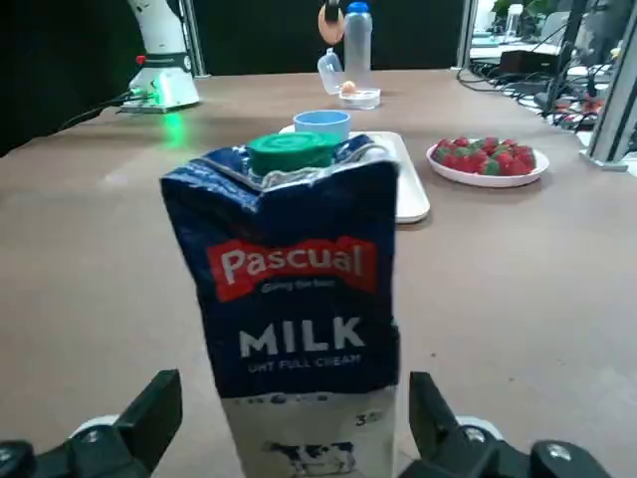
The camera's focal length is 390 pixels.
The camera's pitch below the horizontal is 31 deg.
